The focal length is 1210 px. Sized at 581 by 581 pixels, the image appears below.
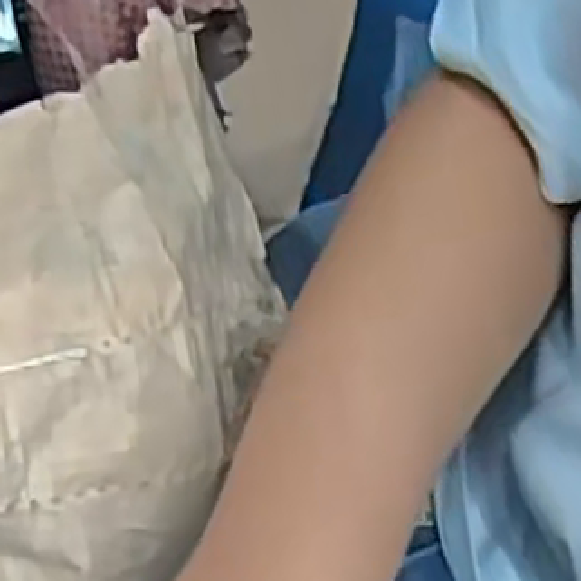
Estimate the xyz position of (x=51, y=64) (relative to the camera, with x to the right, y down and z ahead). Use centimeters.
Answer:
(-8.2, -7.7, 40.7)

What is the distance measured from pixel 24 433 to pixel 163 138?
0.103 m

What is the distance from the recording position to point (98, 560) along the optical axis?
0.376m

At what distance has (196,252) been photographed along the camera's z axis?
1.310 feet

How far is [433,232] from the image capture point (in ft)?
1.330

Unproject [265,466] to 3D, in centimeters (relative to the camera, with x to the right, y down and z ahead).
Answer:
(-0.8, 5.3, 37.3)

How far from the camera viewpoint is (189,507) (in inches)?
15.61

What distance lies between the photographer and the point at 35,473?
36.5 centimetres

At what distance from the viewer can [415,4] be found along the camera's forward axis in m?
1.292

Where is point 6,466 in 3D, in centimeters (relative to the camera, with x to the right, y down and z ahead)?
(-8.6, 5.3, 35.9)

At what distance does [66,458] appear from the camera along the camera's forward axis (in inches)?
14.52

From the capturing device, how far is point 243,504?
14.27 inches

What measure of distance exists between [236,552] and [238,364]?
0.309ft

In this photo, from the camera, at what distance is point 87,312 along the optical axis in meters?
0.374
